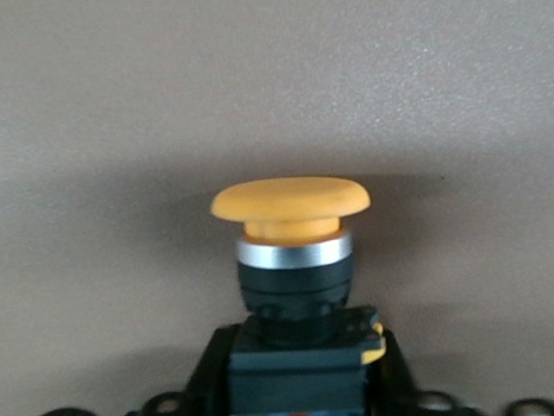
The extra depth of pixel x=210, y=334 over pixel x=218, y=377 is 22 mm.
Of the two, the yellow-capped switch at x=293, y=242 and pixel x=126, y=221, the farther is pixel x=126, y=221.
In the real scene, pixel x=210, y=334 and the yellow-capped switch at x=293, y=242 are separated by 49 mm, point to point.
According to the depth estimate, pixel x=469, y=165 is 141 mm from the camera.
